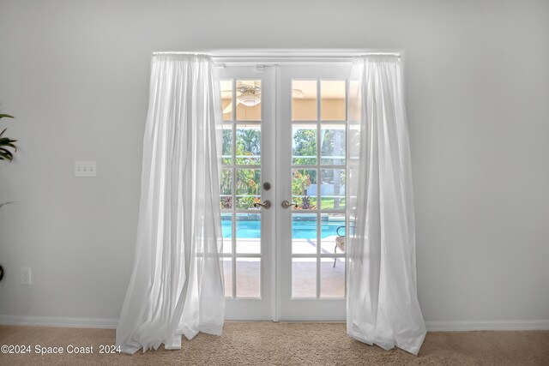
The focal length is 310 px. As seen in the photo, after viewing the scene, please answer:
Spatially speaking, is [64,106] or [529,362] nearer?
[529,362]

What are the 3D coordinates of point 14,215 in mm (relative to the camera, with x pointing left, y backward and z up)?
(2041, -2465, -256)

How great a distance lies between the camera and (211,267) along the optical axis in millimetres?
2289

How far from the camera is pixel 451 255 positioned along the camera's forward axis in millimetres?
2426

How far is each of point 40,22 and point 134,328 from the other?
8.01 ft

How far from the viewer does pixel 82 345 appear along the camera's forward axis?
7.20ft

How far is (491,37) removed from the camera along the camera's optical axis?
2414mm

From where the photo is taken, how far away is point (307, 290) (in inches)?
98.8

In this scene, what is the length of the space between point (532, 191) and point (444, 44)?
4.34 ft

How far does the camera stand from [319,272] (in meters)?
2.51

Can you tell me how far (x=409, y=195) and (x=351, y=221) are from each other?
1.53 ft

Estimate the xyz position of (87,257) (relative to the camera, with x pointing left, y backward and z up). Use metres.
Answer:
(1.46, -2.46, -0.58)

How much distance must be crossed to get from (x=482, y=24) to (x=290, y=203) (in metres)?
2.02

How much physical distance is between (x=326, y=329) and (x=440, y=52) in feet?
7.52

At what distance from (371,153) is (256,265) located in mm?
1247

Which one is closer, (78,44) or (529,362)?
(529,362)

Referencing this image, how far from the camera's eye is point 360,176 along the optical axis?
7.60 ft

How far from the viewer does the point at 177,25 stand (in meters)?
2.43

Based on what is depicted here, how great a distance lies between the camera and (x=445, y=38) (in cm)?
242

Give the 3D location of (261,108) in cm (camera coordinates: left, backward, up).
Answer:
(11, -249, 59)
